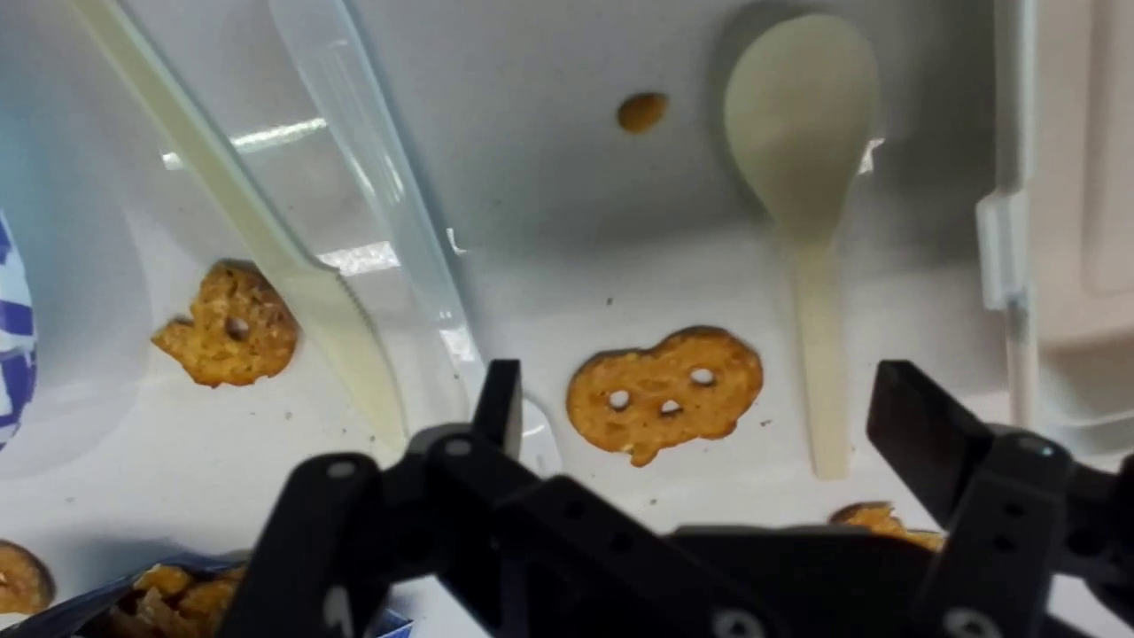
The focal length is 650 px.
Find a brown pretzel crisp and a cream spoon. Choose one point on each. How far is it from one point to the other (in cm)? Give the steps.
Brown pretzel crisp: pixel (655, 387), depth ≈ 20.2 cm
Cream spoon: pixel (801, 116), depth ≈ 16.7 cm
Gap across the image ≈ 8.0 cm
Depth gap = 20.2 − 16.7 = 3.5 cm
Distance = √(gap across the image² + depth gap²) = √(8.0² + 3.5²) = 8.7 cm
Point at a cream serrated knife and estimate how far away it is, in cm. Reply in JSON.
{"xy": [342, 323], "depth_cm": 18.9}
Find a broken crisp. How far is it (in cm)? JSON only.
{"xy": [255, 349], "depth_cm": 18.8}
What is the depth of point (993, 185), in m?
0.176
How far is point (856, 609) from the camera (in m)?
0.081
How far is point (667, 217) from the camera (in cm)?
17.9
